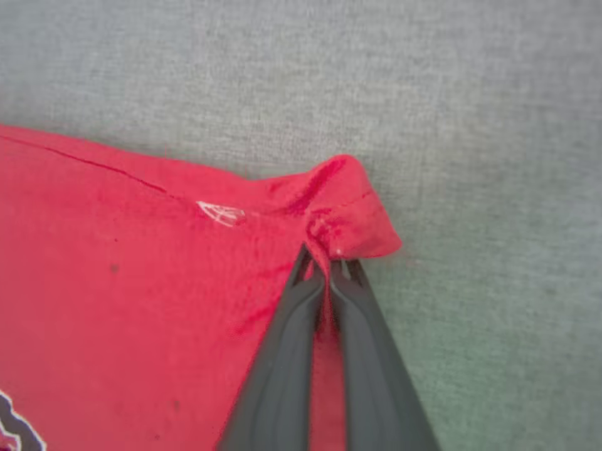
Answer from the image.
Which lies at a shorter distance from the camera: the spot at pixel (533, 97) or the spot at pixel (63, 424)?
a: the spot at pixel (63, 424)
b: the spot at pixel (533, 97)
b: the spot at pixel (533, 97)
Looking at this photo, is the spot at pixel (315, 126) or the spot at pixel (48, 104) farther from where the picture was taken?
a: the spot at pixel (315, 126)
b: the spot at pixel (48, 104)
b: the spot at pixel (48, 104)
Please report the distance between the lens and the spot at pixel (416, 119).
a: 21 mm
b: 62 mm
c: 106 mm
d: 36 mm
c: 106 mm
